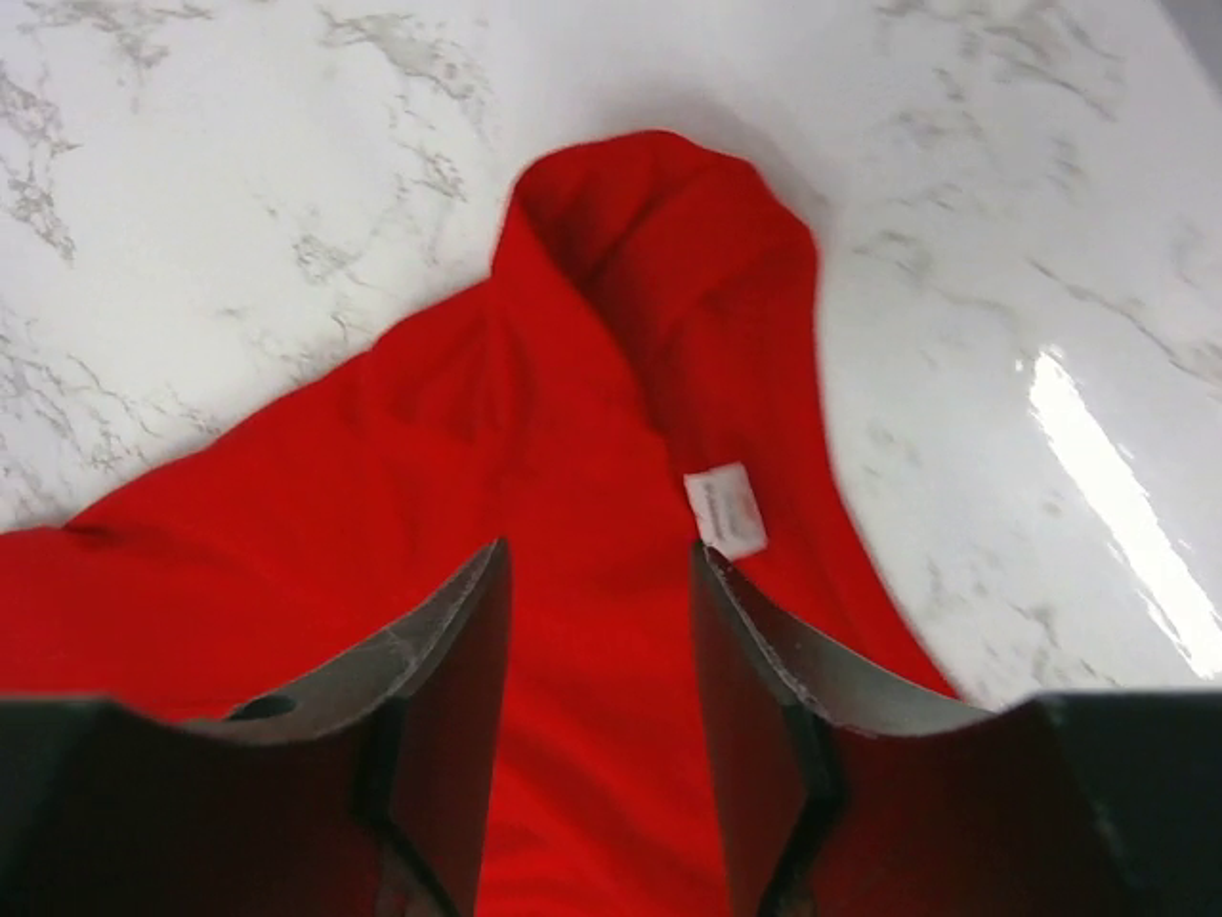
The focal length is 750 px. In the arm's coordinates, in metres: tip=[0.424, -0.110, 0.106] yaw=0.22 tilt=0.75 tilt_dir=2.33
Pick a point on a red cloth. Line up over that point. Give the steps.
Red cloth: at (631, 352)
Going straight down, the gripper lands at: (722, 469)
Error right in the picture ~ -0.029 m
Error up in the picture ~ 0.034 m
Picture right, in the arm's axes = (cos(yaw), sin(yaw)) = (cos(0.22), sin(0.22)) = (0.976, 0.218)
Picture up, in the arm's axes = (-sin(yaw), cos(yaw)) = (-0.218, 0.976)
Move = error right * picture right + error up * picture up = -0.029 * (0.976, 0.218) + 0.034 * (-0.218, 0.976) = (-0.036, 0.027) m
New position = tip + move = (0.424, -0.110) + (-0.036, 0.027) = (0.388, -0.083) m
Length of the move = sqrt((-0.036)**2 + 0.027**2) = 0.045 m
Already lined up (within 0.02 m)? 0.045 >= 0.02, so no
